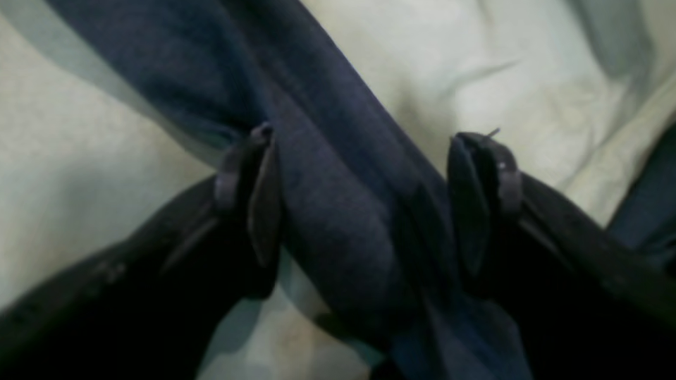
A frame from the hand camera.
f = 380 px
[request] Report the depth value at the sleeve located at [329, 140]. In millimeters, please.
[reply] 122 mm
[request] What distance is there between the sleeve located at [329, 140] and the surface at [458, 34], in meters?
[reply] 0.084 m
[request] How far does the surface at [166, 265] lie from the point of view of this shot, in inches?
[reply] 2.8 in
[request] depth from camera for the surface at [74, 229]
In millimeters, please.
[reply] 114 mm
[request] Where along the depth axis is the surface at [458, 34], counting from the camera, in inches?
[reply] 6.3 in
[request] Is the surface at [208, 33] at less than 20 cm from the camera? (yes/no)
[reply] yes
